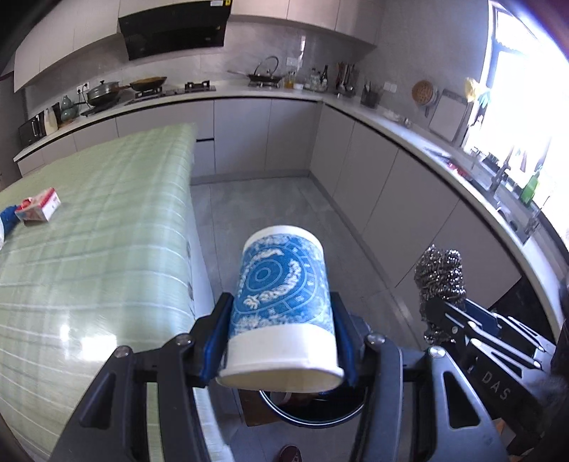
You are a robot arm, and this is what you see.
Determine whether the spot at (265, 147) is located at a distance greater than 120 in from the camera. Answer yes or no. No.
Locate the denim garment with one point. The camera can't see the denim garment from here.
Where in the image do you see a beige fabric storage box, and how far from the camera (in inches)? This image doesn't seem to have a beige fabric storage box in it.
